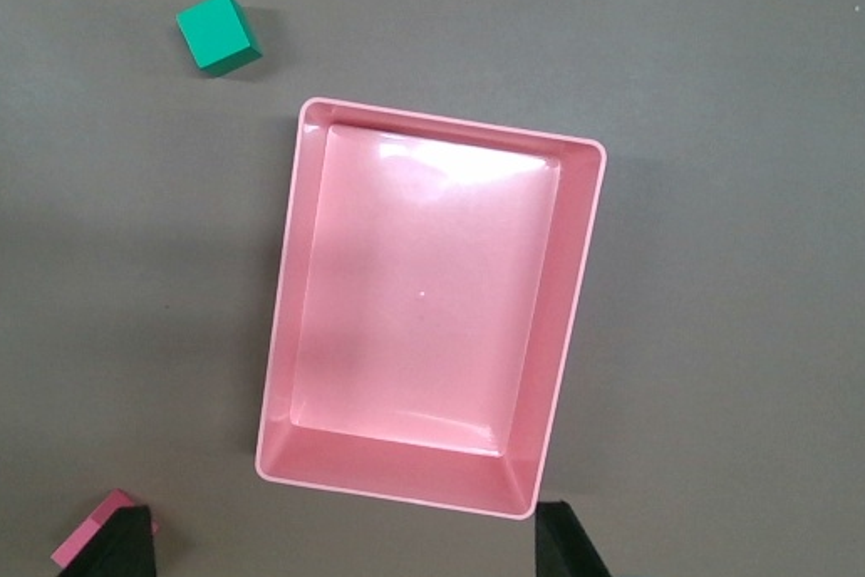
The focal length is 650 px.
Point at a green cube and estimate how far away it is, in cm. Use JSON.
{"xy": [218, 34], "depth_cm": 54.3}
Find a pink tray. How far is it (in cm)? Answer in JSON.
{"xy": [438, 240], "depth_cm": 61.3}
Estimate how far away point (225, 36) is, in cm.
54.3
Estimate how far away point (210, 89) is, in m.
0.598
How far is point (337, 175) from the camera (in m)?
0.607
